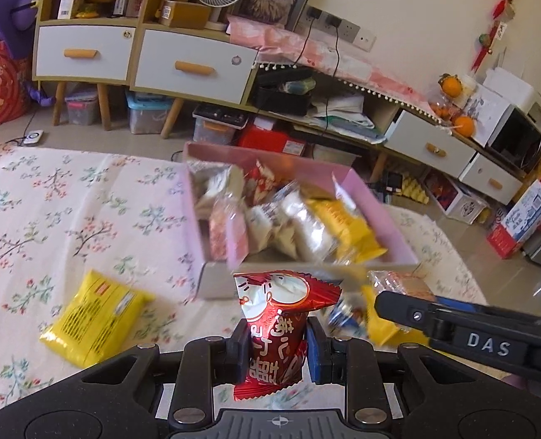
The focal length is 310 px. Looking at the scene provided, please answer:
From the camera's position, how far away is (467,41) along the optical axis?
1090mm

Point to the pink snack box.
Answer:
[375, 222]

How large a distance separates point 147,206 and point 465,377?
33.0 cm

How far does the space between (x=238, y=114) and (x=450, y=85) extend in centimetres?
97.0

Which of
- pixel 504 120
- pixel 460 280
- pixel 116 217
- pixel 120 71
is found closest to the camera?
pixel 116 217

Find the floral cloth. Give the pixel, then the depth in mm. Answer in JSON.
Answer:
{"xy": [31, 213], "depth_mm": 263}

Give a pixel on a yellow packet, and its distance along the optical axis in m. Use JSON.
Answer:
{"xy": [91, 318], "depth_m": 0.190}

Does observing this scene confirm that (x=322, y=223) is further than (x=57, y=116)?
No

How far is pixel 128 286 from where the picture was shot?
247mm

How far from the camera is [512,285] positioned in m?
1.206

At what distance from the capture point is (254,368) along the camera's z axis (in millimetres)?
118

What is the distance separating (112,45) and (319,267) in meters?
0.954

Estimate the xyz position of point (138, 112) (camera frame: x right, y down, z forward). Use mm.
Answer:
(-464, -388, 985)

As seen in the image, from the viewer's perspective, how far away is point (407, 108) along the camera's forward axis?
40.97 inches

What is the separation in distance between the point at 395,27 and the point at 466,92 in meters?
0.476

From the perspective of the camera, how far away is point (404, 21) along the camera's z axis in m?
1.053

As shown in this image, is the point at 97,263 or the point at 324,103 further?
the point at 324,103

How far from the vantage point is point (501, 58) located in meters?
1.109

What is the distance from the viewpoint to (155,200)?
13.36 inches

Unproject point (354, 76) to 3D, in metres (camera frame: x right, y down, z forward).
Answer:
(0.284, -0.505, 0.972)

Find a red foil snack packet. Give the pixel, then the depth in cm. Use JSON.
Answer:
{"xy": [276, 329], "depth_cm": 11.7}
